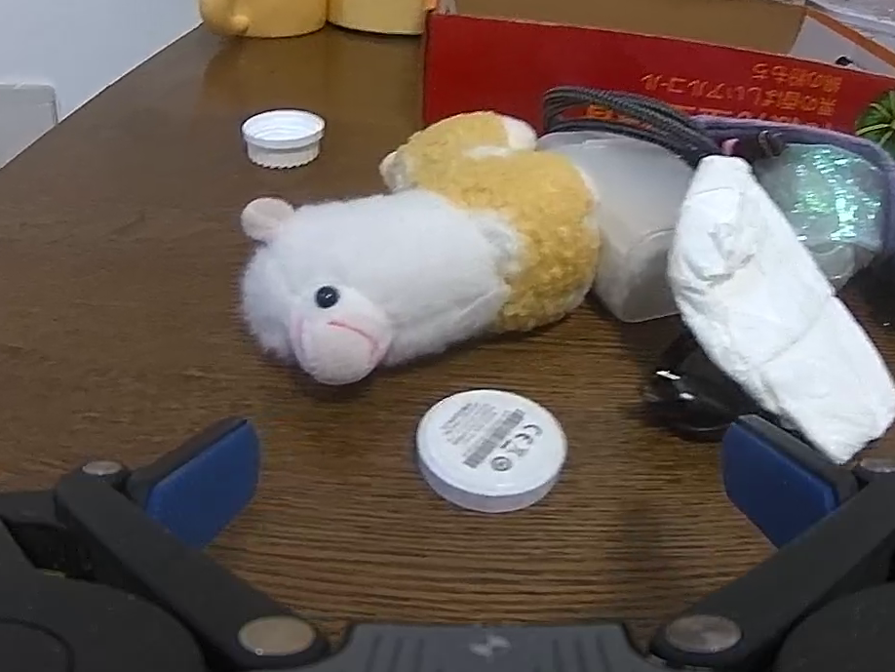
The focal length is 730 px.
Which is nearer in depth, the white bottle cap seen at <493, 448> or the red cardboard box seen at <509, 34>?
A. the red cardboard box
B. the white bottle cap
B
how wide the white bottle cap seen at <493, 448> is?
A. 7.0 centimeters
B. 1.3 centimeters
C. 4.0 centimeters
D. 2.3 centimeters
C
